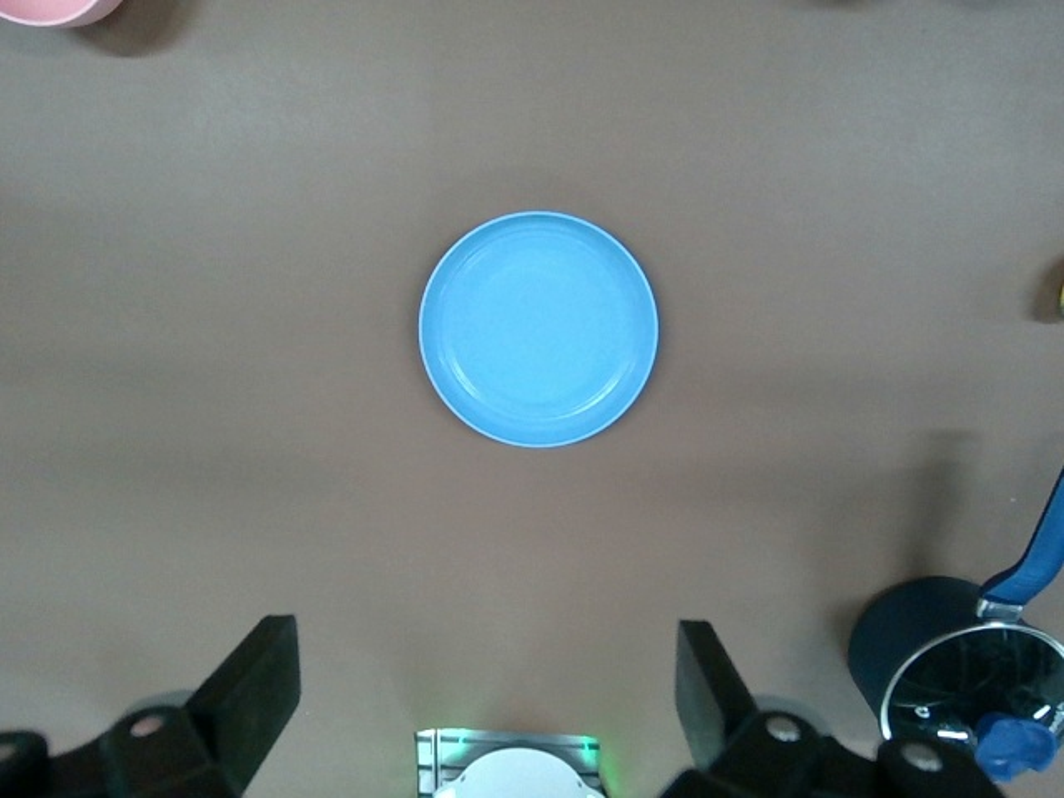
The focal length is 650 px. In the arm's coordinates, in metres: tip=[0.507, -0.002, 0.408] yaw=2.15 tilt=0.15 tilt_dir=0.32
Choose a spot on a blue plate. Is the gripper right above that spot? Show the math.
Blue plate: at (537, 331)
Spot straight below the gripper: (537, 348)
Offset right in the image: about 0.001 m
Offset up in the image: about 0.015 m
Image right, in the arm's axes = (cos(yaw), sin(yaw)) = (cos(2.15), sin(2.15)) = (-0.547, 0.837)
Image up, in the arm's axes = (-sin(yaw), cos(yaw)) = (-0.837, -0.547)
Move = offset right * image right + offset up * image up = 0.001 * (-0.547, 0.837) + 0.015 * (-0.837, -0.547) = (-0.013, -0.007) m
Goal = tip + move = (0.507, -0.002) + (-0.013, -0.007) = (0.494, -0.009) m
Distance to move = sqrt((-0.013)^2 + (-0.007)^2) = 0.015 m
Lined up (within 0.02 m)? 0.015 < 0.02, so yes
